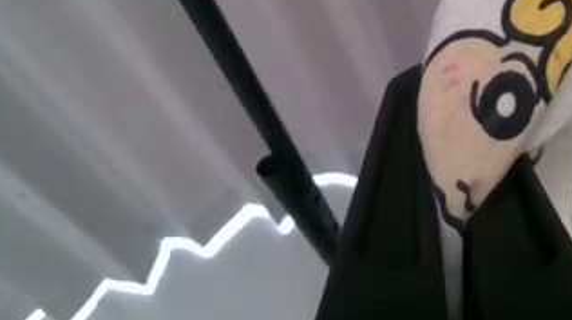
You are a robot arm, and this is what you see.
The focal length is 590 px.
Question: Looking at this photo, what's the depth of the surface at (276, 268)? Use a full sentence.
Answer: The surface at (276, 268) has a depth from the camera of 133.4 centimeters.

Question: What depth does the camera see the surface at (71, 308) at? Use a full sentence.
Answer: Measured from the camera, the surface at (71, 308) is 146.7 centimeters away.

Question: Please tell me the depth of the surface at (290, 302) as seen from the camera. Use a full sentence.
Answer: Along the camera's viewing axis, the surface at (290, 302) is 127.0 centimeters out.

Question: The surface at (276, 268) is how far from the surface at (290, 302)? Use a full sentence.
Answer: The direct distance between the surface at (290, 302) and the surface at (276, 268) works out to 9.3 centimeters.

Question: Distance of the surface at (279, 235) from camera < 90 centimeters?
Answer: No.

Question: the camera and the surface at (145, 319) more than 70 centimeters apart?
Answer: Yes.

